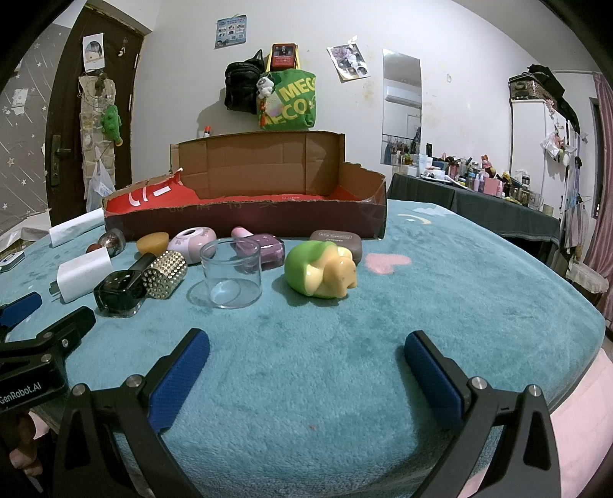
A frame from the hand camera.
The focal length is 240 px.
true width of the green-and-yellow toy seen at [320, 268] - 4 cm
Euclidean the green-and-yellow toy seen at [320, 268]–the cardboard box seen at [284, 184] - 37 cm
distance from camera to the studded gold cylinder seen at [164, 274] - 13 cm
